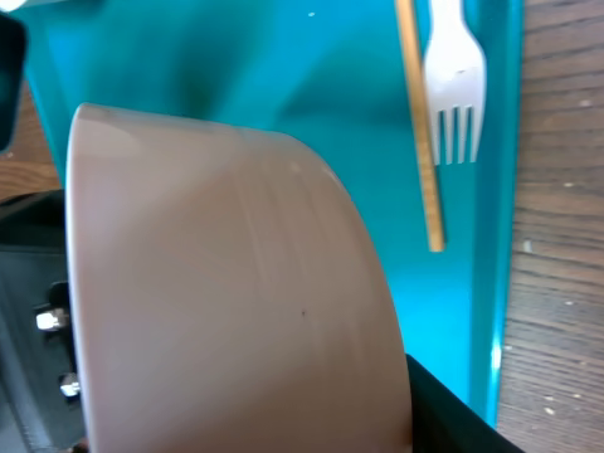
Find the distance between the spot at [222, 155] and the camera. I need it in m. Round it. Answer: That's 0.08 m.
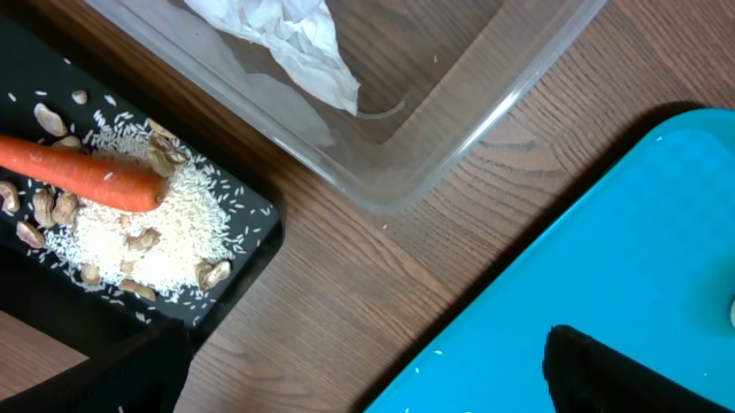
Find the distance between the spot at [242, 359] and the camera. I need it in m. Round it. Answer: That's 0.32 m.
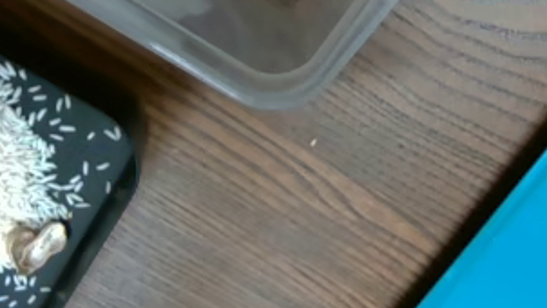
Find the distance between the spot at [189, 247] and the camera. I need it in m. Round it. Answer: That's 0.30 m.
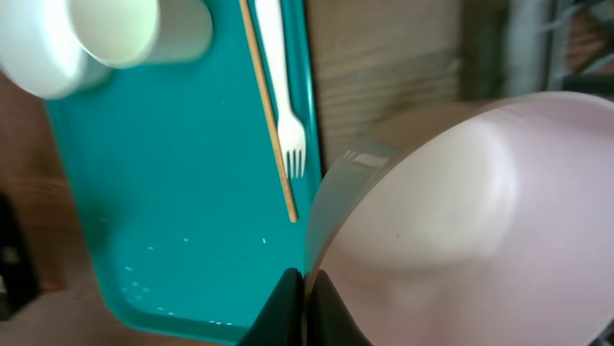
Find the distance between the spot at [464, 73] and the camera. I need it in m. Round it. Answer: That's 0.23 m.
